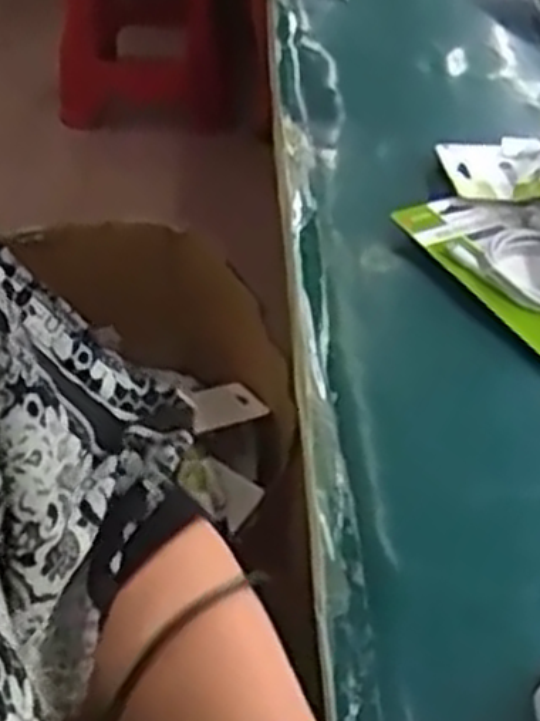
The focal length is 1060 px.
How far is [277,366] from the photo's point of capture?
1.069 meters

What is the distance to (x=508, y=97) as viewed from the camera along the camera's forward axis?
97.4cm

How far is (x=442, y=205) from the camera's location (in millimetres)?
773

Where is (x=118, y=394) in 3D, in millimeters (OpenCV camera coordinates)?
(-57, 13, 406)

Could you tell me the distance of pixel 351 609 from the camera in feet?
1.672

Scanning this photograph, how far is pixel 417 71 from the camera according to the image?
106.1 centimetres

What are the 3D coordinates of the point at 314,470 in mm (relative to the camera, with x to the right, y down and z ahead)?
(25, 60, 578)

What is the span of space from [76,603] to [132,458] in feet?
0.194

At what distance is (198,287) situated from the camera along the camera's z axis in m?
1.168

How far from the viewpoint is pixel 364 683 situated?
1.544 ft

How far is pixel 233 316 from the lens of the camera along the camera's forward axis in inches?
44.12

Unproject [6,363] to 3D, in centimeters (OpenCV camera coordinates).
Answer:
(-7.8, 0.1, 31.7)

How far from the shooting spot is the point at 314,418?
0.603m
